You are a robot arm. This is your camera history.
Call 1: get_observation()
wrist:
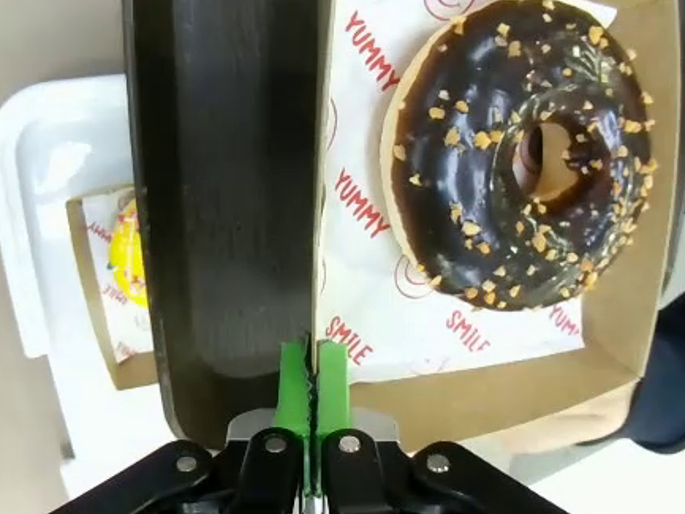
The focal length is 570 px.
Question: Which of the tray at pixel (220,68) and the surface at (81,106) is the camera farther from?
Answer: the surface at (81,106)

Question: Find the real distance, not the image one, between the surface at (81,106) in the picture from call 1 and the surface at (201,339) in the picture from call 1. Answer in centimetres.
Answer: 20.0 centimeters

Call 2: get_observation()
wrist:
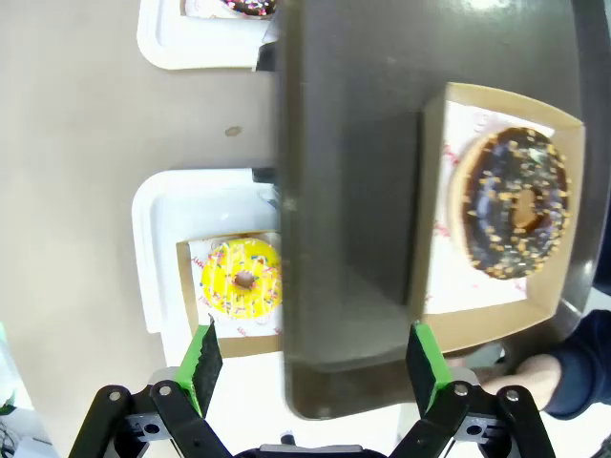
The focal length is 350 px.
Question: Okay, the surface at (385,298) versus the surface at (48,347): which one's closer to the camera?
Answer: the surface at (385,298)

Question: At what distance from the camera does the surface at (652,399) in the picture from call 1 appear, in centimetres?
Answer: 27.0 centimeters

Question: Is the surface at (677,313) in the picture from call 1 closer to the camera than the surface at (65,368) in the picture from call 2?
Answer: yes

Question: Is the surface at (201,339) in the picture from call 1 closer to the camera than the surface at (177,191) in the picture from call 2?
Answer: yes

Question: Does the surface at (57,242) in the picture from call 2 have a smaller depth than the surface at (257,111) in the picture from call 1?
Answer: no

